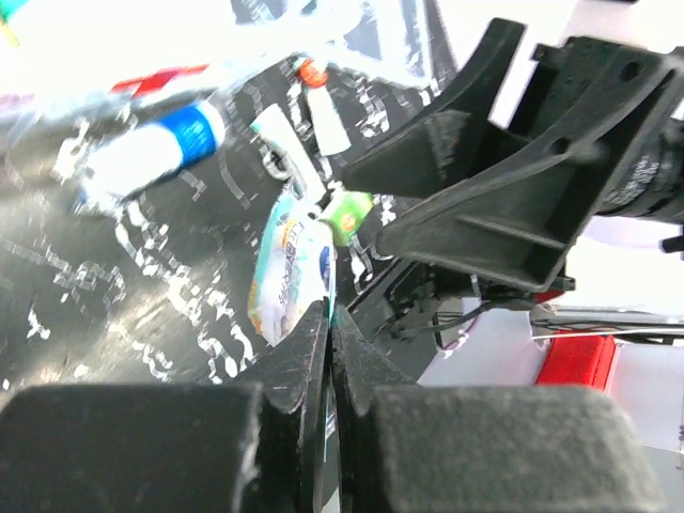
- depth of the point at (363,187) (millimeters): 237
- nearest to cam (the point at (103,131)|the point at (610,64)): point at (610,64)
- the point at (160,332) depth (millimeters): 272
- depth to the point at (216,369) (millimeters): 299
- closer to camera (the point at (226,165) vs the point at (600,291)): point at (226,165)
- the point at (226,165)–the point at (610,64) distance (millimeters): 245
